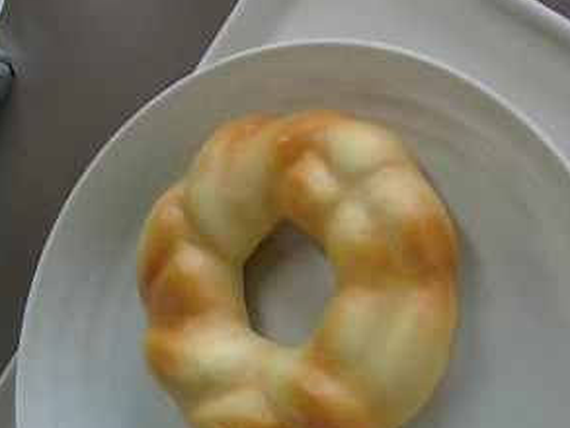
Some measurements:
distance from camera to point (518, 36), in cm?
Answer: I'd estimate 25.4 centimetres.
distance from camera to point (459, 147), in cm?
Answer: I'd estimate 24.9 centimetres.
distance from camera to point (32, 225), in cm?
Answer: I'd estimate 34.9 centimetres.
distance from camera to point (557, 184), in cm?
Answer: I'd estimate 23.3 centimetres.
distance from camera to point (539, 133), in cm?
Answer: I'd estimate 23.4 centimetres.
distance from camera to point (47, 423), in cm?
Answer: I'd estimate 29.4 centimetres.
